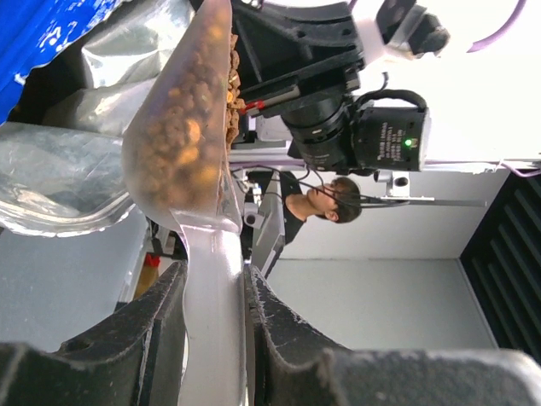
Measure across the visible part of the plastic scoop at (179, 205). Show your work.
Physical size ≈ 3.5 cm
Edges: (140, 208), (236, 203)
Apparent size = √((236 - 140)² + (208 - 203)²) = 96 px
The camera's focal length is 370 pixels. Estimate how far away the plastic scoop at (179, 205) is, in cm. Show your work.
Depth = focal length × physical size / apparent size = 370 × 3.5 / 96 = 13.5 cm
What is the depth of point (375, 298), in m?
3.197
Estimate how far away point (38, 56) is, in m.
0.154
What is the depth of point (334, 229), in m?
3.214
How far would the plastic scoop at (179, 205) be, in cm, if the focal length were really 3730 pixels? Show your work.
Depth = focal length × physical size / apparent size = 3730 × 3.5 / 96 = 136.0 cm
